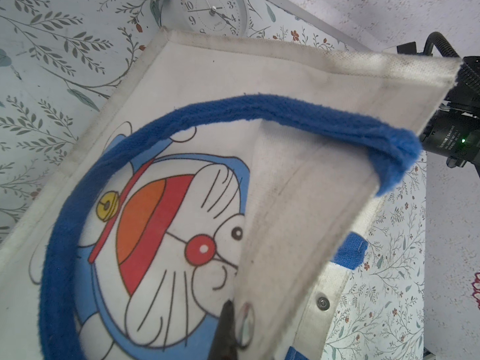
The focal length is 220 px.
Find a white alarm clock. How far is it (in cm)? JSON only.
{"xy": [210, 13], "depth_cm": 28.6}
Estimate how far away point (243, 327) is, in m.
0.08
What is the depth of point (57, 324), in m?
0.12
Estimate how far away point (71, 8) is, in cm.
25.4
